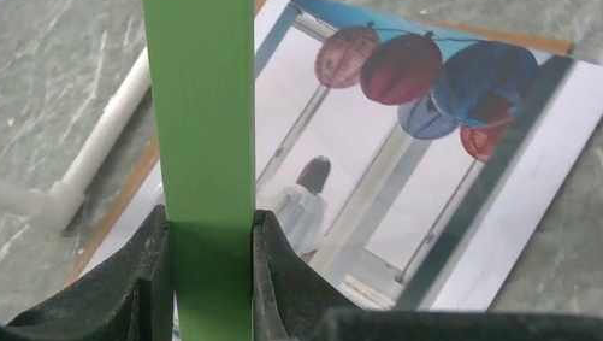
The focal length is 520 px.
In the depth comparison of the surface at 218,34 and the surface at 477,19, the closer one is the surface at 218,34.
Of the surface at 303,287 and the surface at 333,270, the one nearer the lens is the surface at 303,287.
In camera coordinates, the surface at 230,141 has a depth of 12cm.
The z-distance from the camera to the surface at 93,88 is 57cm.
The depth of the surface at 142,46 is 56cm.
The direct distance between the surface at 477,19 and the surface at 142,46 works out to 35cm.
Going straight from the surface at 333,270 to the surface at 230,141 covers 26cm.
